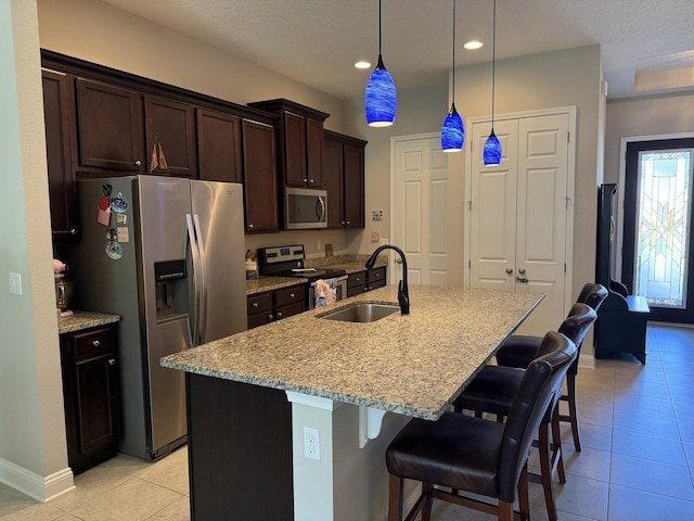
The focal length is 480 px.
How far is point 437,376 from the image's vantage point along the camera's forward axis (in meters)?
1.54

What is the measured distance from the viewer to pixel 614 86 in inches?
219

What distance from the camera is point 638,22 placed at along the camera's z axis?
3699mm

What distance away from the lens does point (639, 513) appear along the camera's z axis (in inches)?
89.0

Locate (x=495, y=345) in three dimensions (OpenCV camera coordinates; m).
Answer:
(0.60, 0.35, 1.94)

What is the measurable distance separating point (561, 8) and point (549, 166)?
142cm

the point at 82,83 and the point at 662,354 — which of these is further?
the point at 662,354

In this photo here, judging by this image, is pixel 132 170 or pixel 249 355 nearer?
pixel 249 355

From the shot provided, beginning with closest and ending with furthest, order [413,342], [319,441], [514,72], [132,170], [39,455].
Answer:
[319,441], [413,342], [39,455], [132,170], [514,72]

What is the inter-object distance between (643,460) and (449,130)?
2228 mm

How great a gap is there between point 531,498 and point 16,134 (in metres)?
3.10

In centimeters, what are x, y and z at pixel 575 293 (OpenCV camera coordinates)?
(214, 31, 446)

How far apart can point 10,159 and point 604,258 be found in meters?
4.70

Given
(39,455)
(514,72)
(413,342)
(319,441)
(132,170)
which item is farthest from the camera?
(514,72)

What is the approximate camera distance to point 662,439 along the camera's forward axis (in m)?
3.01

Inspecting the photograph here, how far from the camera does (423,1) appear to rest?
331 cm

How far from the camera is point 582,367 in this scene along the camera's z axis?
447 cm

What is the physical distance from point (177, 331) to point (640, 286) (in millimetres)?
5867

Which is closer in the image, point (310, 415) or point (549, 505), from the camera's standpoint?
point (310, 415)

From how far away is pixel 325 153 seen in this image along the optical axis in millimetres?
5254

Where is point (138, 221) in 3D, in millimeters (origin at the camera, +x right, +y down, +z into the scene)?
(-1178, -217, 2688)

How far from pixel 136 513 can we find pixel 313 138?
3.57 m

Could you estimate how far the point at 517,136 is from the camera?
4.57 m
